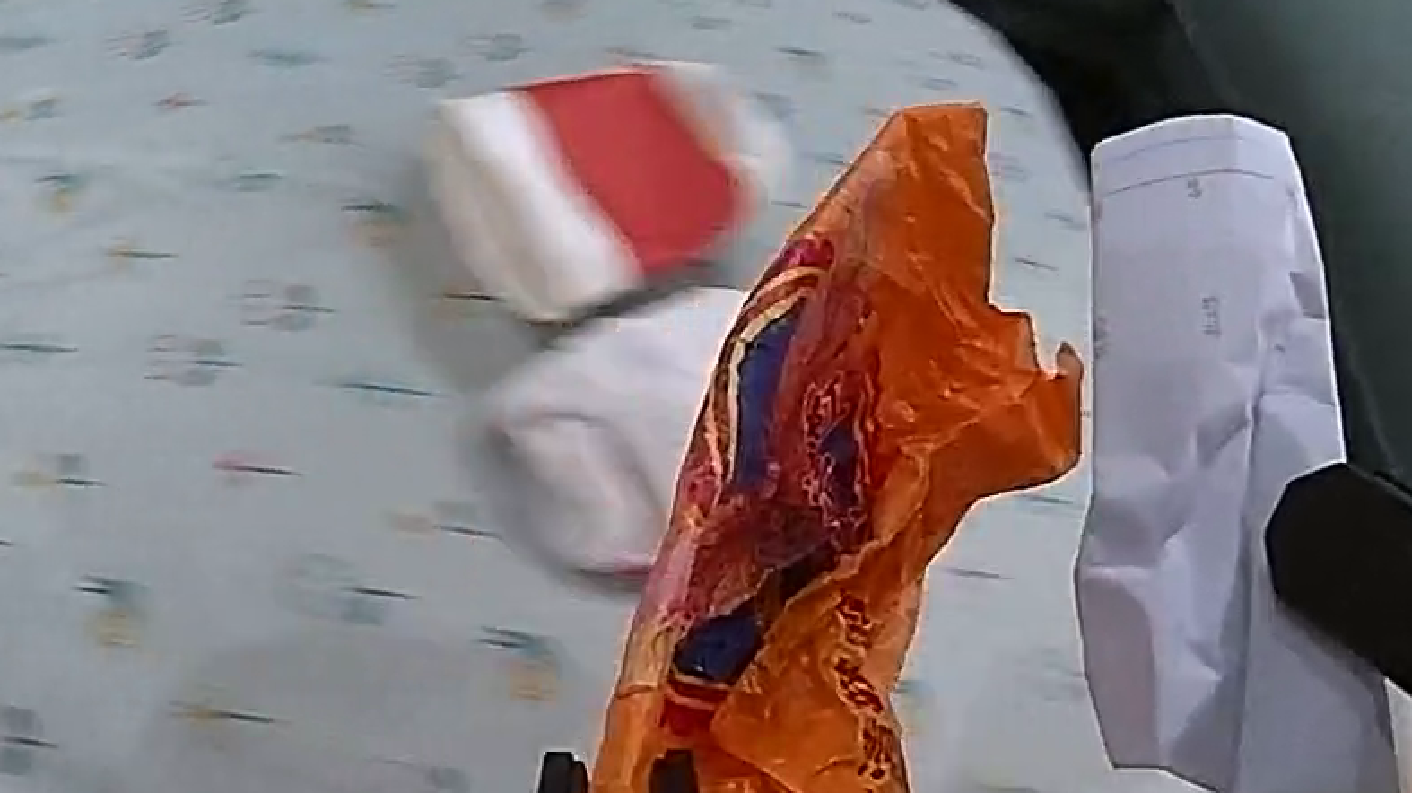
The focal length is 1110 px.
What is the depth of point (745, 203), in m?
0.298
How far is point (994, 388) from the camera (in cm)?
14.4
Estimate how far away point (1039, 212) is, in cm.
38.4
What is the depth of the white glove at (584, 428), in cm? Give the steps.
Physical size ≈ 6.4 cm
Edges: (541, 560), (622, 315)
Size in pixels = √((622 - 541)² + (560 - 315)²) = 258 px
Depth = focal length · physical size / size in pixels = 1110 · 6.4 / 258 = 27.5 cm
